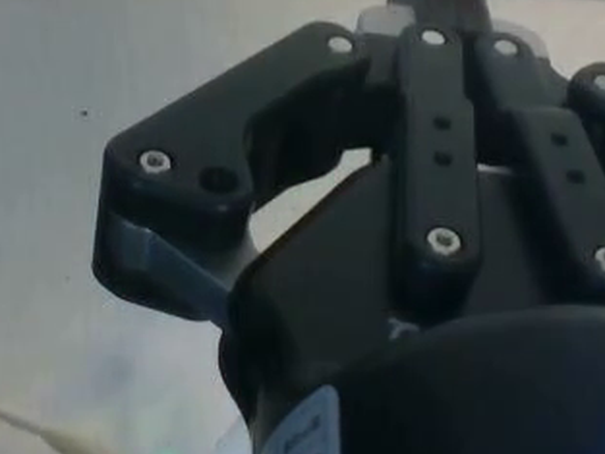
Input: please estimate depth for point (209, 340)
(1) 59.8 centimeters
(2) 85.3 centimeters
Output: 1
Input: What depth does the camera see point (97, 381) at?
(1) 62.1 centimeters
(2) 94.3 centimeters
Output: 1
Input: Straight-line distance, point (37, 288) to point (209, 340)?
(1) 38.2 centimeters
(2) 78.8 centimeters
(3) 9.0 centimeters
(4) 18.5 centimeters
Output: 3
Input: Is the distance from the camera to point (547, 151) greater than the distance to point (8, 300)?
(1) Yes
(2) No
Output: 2
Input: Point (594, 418) or point (37, 288), which one's closer?
(1) point (37, 288)
(2) point (594, 418)
Output: 2
Input: Distance of point (4, 298) from the lens?
(1) 33.5 centimeters
(2) 57.8 centimeters
(3) 99.8 centimeters
Output: 2
Input: Could you work out the distance between point (8, 300) and point (4, 298)?
Output: 0.2 centimeters
